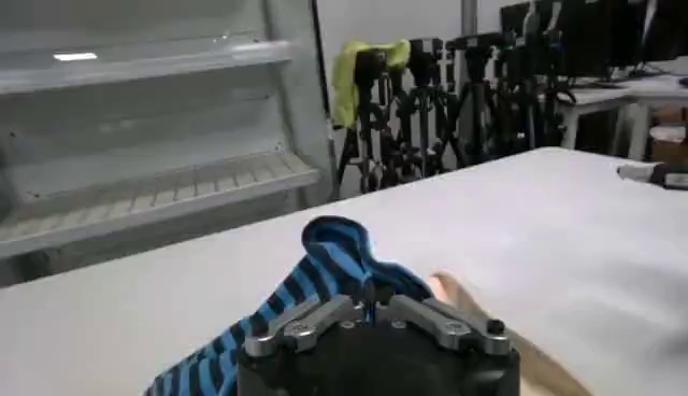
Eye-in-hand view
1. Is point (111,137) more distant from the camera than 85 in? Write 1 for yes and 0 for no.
0
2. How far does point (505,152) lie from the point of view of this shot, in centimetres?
141.3
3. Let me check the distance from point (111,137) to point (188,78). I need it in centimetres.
32.1
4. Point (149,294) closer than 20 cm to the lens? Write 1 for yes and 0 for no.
0
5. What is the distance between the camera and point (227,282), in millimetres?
455
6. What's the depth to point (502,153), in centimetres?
141.1
